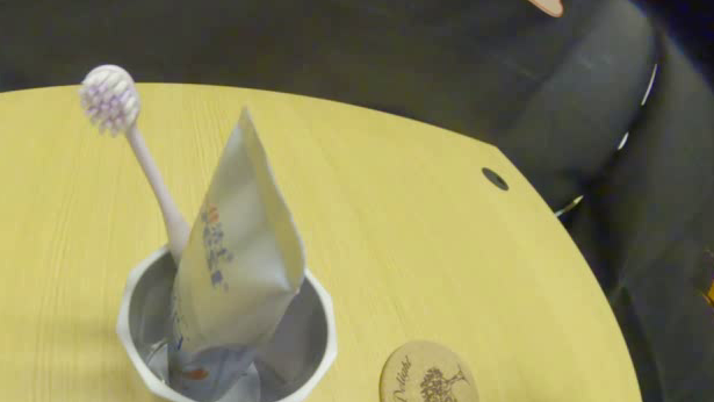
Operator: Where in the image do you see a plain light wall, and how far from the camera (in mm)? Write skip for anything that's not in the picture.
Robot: skip
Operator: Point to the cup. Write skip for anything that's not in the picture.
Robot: (163,396)
